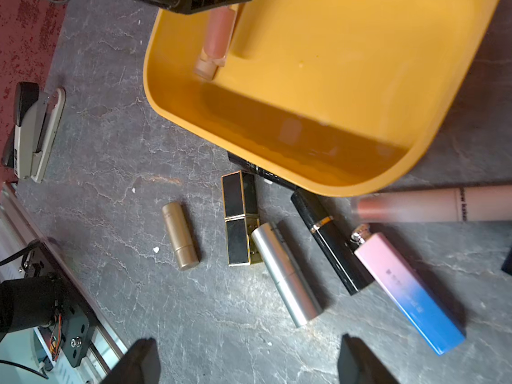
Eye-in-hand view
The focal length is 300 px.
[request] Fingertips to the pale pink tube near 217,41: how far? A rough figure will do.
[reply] 0.25 m.
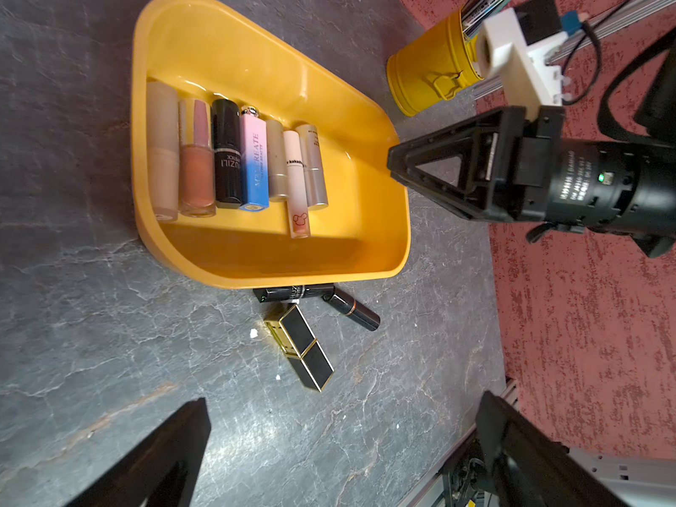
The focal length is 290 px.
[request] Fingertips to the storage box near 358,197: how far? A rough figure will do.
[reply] 0.27 m.
